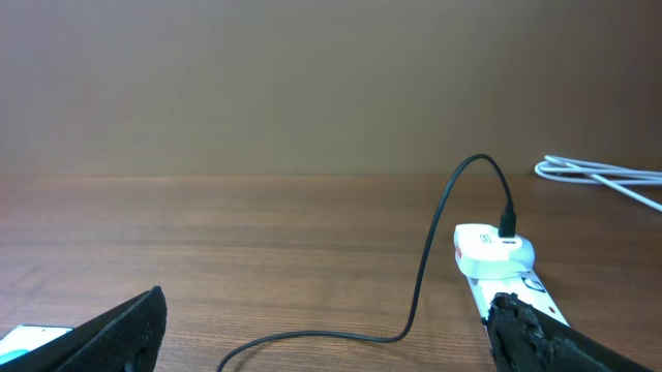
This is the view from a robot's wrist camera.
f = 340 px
### In relation to the phone at (x=30, y=336), is the socket at (x=494, y=251) right or left in the image?
Right

### Up or down: where is the socket at (x=494, y=251) in the image relative to the phone at (x=30, y=336)?
Up

